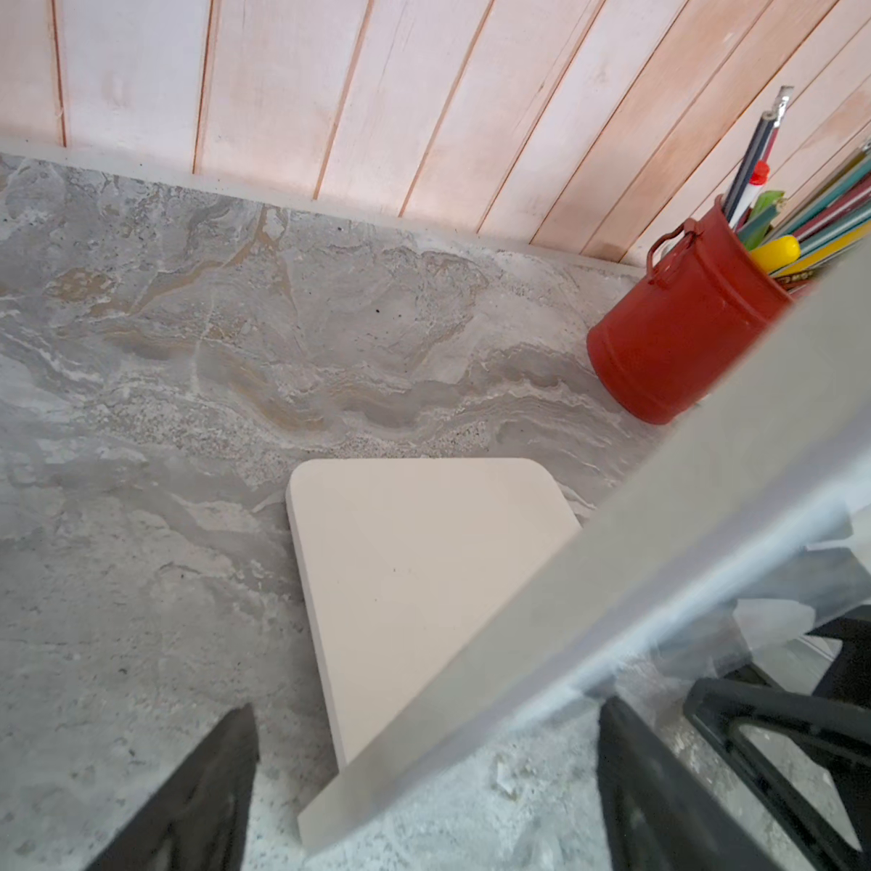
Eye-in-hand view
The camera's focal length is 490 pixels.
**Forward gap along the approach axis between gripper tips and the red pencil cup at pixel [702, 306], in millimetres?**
238 millimetres

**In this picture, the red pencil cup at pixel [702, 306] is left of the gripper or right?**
right

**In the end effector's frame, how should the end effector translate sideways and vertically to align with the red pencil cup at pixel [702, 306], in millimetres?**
right: 168 millimetres / up: 25 millimetres

